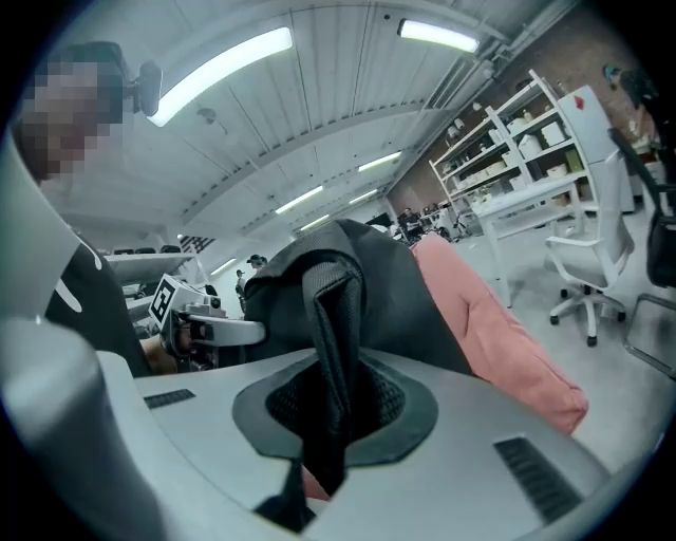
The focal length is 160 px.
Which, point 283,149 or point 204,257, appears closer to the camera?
point 283,149

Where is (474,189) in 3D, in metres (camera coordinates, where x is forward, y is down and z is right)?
(2.541, -1.680, 2.828)

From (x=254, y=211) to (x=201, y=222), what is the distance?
1370mm

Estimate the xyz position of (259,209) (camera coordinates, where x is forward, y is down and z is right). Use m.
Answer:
(3.759, -1.565, -2.101)

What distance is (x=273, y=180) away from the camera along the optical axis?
292.0 centimetres

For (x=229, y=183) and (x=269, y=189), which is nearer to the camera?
(x=229, y=183)

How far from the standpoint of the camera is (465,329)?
0.437 m

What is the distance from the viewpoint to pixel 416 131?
312.5 centimetres

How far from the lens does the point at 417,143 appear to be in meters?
3.770

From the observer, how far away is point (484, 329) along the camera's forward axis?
1.149ft

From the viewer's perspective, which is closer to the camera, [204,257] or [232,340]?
[232,340]

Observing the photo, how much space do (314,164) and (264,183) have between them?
3.737ft

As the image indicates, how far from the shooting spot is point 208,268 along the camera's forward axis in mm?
4475

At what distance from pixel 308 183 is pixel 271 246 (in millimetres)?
2282

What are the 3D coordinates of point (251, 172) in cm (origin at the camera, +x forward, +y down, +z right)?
(215.8, -157.1, -142.4)

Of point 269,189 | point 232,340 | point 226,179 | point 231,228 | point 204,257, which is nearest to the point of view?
point 232,340

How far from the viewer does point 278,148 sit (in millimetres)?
2121

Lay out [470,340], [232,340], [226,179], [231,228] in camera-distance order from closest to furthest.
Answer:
[232,340] < [470,340] < [226,179] < [231,228]

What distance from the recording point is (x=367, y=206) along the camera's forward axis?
17.038 feet

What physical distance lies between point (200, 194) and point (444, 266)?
134.13 inches

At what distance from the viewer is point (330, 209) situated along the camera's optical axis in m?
5.064

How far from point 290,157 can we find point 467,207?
387.6 centimetres

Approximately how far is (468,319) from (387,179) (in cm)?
586.0
